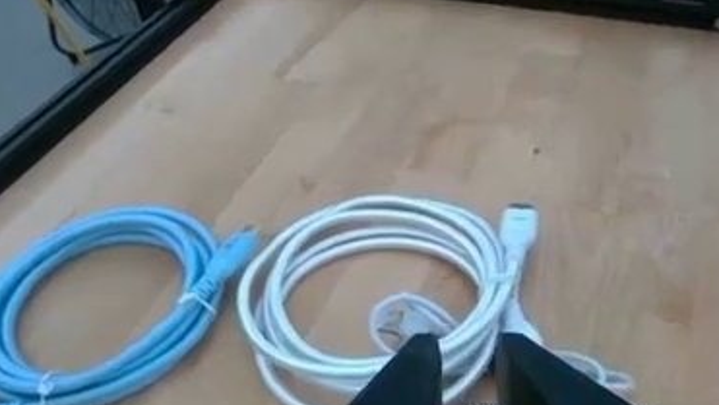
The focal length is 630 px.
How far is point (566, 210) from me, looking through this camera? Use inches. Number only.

14.8

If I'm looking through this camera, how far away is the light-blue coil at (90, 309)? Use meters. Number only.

0.361

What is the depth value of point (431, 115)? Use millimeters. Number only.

461

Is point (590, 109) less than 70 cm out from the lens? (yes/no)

yes

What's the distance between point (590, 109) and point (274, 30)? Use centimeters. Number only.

28.6

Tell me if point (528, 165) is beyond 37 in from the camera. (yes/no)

no

